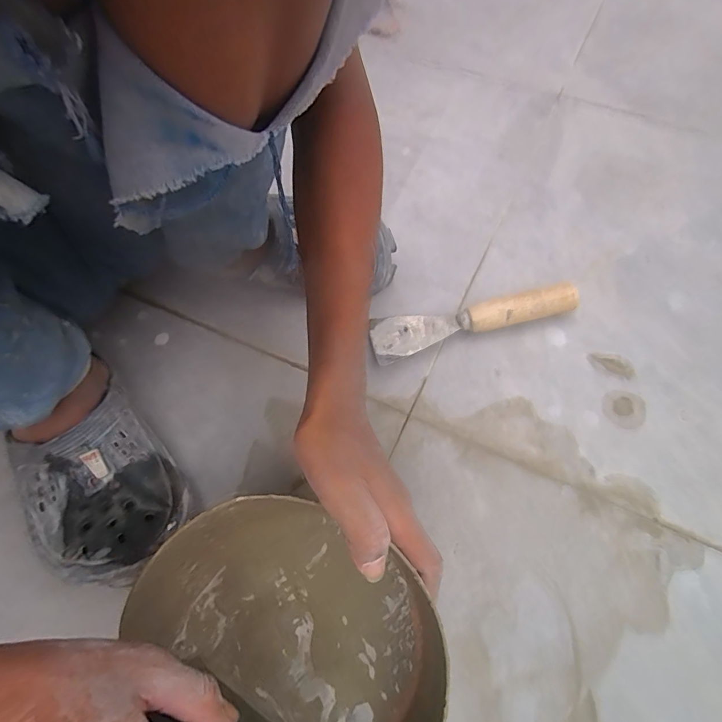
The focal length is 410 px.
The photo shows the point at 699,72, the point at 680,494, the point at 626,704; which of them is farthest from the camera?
the point at 699,72

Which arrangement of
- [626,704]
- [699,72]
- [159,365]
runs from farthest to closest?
[699,72] → [159,365] → [626,704]

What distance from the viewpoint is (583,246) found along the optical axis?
49.3cm

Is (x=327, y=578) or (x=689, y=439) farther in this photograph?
(x=689, y=439)

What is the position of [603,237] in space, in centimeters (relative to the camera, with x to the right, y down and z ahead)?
(30.2, -15.2, 50.0)

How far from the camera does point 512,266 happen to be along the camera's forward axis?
48.5 cm

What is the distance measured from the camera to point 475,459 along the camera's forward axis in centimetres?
37.2

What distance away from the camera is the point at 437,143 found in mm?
594

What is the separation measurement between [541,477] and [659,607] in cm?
12.9

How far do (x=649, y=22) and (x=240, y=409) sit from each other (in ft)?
3.08

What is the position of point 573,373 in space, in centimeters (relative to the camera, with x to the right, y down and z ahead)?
(22.2, 1.4, 41.5)

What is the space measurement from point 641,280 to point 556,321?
0.12 metres

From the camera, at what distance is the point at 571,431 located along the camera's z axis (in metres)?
0.38

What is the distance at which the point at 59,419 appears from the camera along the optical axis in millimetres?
342

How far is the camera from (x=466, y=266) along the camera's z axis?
48.4 cm

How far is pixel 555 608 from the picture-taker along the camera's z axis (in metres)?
0.31

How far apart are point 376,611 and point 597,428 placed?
0.879 feet

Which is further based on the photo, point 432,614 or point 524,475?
point 524,475

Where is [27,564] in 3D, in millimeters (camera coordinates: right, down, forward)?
(-278, 171, 347)

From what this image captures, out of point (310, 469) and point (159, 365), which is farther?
point (159, 365)

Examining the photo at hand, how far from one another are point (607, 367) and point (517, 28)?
0.66m

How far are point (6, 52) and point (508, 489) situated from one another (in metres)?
0.39

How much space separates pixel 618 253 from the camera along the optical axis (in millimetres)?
487
